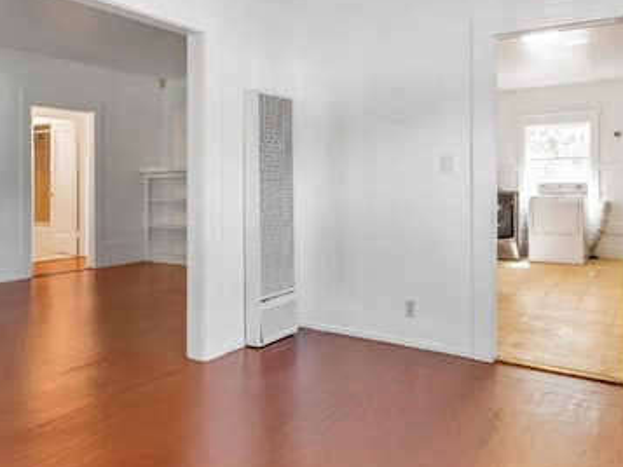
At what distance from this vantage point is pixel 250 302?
373cm

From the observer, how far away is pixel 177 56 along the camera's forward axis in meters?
6.33

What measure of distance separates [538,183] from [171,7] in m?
6.78

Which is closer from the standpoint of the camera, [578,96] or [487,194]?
[487,194]

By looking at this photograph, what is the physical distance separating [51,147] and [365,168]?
659cm

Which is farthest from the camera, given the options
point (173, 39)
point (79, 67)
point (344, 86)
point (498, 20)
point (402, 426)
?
point (79, 67)

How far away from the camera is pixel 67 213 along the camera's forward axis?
27.6ft

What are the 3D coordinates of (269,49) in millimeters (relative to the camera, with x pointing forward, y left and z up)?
(3842, 301, 1345)

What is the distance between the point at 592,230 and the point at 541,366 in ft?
17.7

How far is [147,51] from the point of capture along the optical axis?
6085 mm

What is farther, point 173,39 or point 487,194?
point 173,39

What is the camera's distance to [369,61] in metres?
3.75

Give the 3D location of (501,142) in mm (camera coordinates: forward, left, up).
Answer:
(8636, -3139, 1519)

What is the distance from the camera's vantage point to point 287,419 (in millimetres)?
2631

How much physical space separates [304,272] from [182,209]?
4.12 meters

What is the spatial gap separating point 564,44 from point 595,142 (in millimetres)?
2707

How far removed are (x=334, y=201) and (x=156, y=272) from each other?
3.75 m

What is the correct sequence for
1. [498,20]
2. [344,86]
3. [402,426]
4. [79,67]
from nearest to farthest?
1. [402,426]
2. [498,20]
3. [344,86]
4. [79,67]

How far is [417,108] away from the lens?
3.57 meters

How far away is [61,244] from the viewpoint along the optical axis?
8.51 meters

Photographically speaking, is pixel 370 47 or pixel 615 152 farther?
pixel 615 152

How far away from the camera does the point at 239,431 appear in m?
2.51

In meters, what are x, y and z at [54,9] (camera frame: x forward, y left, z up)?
(4.51, 2.16, 1.90)
